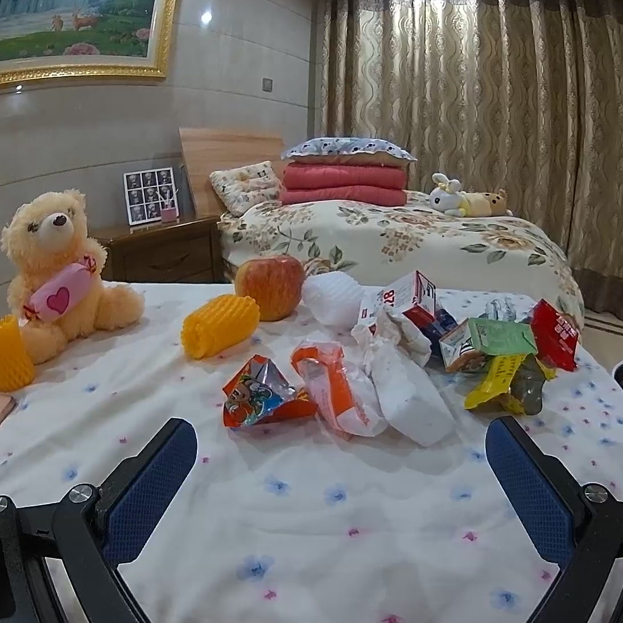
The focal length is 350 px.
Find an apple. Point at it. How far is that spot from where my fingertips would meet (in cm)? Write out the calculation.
Where the fingertips would meet: pixel (338, 410), depth ≈ 13.1 cm
Apple: pixel (270, 286), depth ≈ 40.7 cm
Ahead = object depth − fingertip depth = 40.7 − 13.1 = 27.6 cm
Right of the fingertips ≈ -8.0 cm
Down from the fingertips ≈ -7.3 cm
Total distance = √(ahead² + right² + down²) = √(27.6² + (-8.0)² + (-7.3)²) = 29.6 cm
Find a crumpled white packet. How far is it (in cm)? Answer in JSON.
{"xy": [412, 400], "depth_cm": 21.6}
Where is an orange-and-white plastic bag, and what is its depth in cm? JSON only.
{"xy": [338, 394], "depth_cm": 24.7}
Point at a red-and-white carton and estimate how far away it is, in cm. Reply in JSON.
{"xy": [407, 297], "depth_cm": 33.8}
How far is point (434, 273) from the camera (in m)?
1.069
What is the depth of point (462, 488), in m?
0.199
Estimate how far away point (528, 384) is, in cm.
23.8
